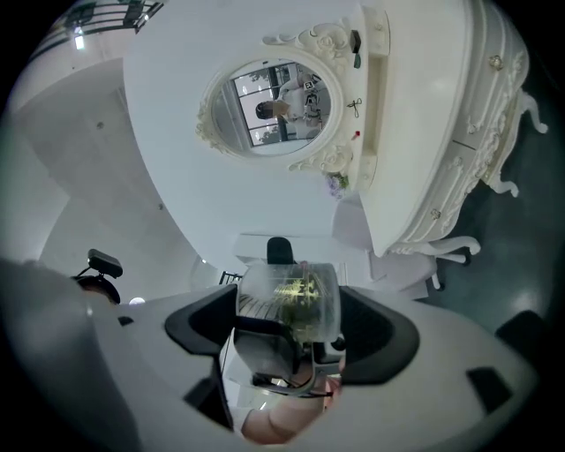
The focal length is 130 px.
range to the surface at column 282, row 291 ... 100mm
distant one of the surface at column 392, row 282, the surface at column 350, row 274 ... the surface at column 350, row 274
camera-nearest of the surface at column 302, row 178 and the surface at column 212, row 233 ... the surface at column 302, row 178
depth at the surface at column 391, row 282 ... 808mm
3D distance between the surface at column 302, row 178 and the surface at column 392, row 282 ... 1005mm
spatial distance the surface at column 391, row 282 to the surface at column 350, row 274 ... 342mm
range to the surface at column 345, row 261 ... 1098mm
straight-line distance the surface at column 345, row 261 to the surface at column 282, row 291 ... 1173mm
